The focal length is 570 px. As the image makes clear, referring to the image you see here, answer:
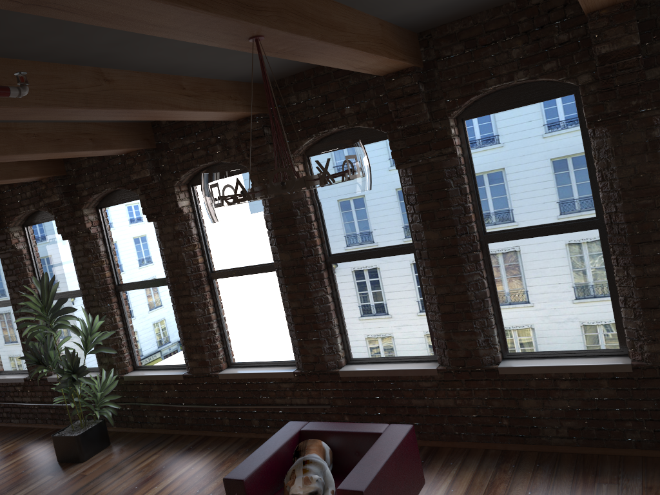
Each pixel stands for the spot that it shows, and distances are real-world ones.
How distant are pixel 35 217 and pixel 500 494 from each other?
20.6ft

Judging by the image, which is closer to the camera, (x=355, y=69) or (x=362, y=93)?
(x=355, y=69)

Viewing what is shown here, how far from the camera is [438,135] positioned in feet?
14.6

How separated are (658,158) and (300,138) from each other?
2768 mm

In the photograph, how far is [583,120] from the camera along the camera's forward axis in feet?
13.6

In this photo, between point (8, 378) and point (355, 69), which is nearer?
point (355, 69)

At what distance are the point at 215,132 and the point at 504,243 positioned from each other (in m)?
2.85

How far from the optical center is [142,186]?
593 cm

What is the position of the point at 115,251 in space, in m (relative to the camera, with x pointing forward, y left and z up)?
(6.76, 2.54, -0.35)

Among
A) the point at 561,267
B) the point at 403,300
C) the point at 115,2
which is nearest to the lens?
the point at 115,2

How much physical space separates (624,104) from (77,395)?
627cm

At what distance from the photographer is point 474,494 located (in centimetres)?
410

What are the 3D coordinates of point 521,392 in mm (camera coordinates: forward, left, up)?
(4501, -1506, -1349)

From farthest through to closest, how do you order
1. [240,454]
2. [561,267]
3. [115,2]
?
[240,454] > [561,267] > [115,2]

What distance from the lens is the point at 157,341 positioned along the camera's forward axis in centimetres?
661

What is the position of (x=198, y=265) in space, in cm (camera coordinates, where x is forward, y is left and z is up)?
(601, 139, -46)

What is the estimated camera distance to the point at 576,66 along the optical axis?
12.9 feet

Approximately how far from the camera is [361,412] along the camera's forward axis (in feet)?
17.2

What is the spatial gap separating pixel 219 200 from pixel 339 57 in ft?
4.83

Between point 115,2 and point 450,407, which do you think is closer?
point 115,2

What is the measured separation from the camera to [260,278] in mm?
5772

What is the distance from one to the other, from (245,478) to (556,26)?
3721 millimetres

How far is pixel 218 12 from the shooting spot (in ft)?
7.48
